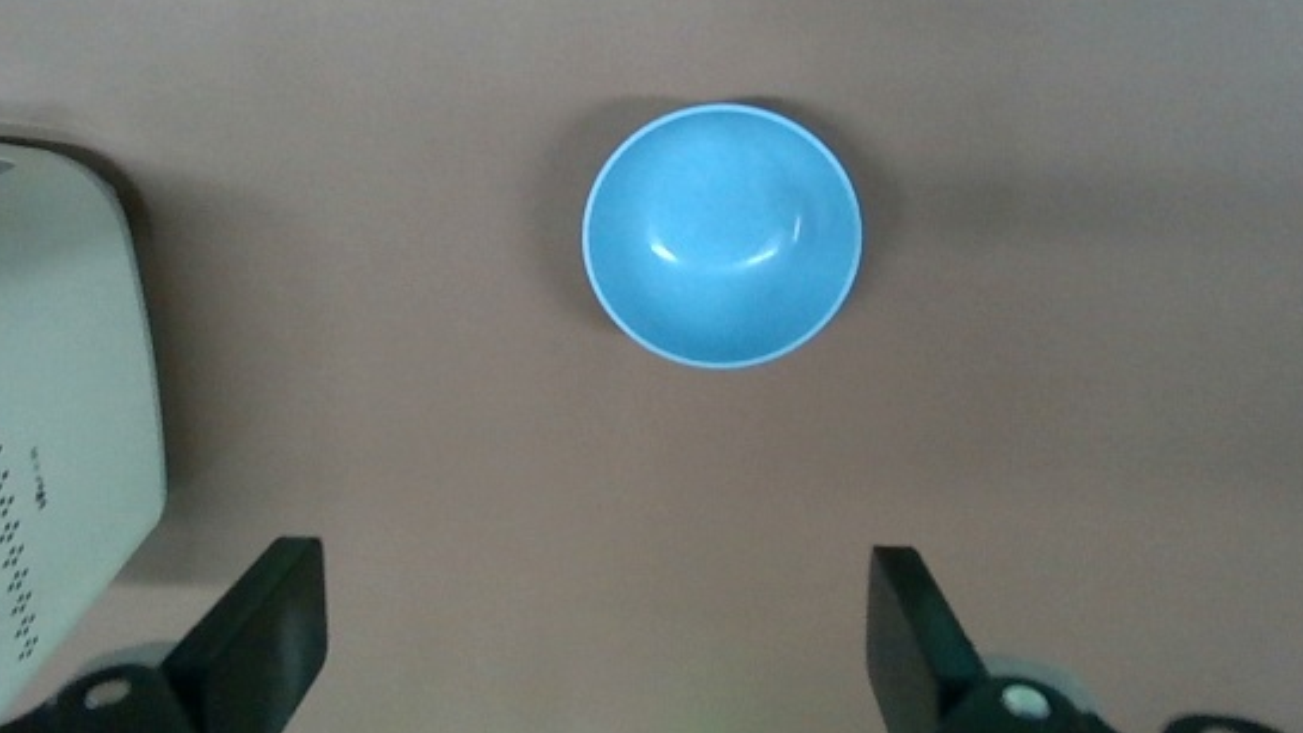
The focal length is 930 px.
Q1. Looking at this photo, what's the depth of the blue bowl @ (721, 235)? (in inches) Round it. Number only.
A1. 20

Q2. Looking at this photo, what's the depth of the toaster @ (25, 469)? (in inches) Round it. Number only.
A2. 16

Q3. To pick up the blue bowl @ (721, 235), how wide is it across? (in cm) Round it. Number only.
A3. 14

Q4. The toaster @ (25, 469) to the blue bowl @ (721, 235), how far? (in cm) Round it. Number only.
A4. 35

